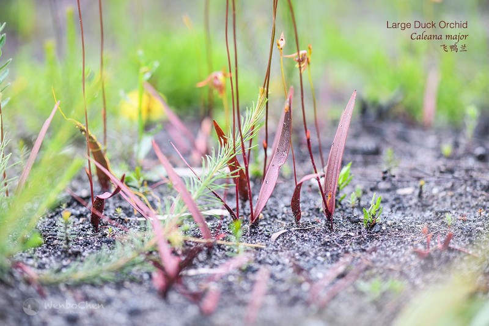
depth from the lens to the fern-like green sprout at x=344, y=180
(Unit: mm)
415
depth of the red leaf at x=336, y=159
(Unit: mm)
375
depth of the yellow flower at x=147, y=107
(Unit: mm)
582
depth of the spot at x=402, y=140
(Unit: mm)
591
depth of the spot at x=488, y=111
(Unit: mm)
655
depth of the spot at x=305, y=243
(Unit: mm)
366
